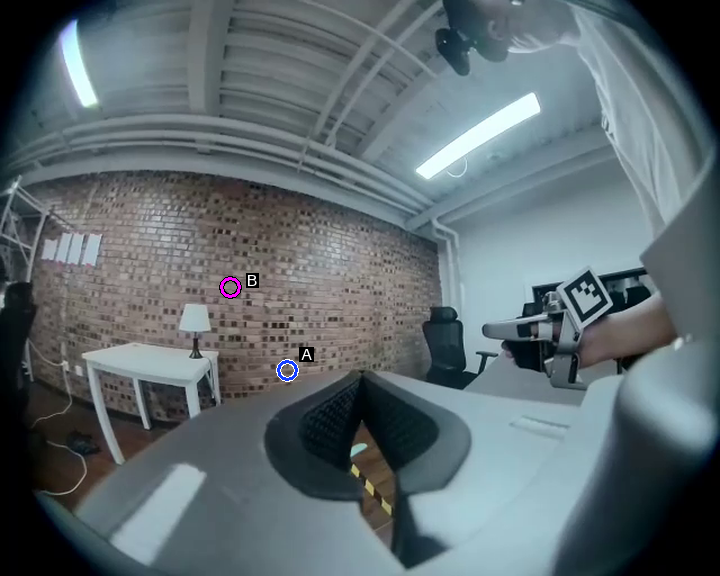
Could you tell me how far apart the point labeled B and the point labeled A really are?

It comes to 0.87 meters.

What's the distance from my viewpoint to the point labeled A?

I'd estimate 1.36 meters.

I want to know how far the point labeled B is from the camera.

Depth: 1.21 meters.

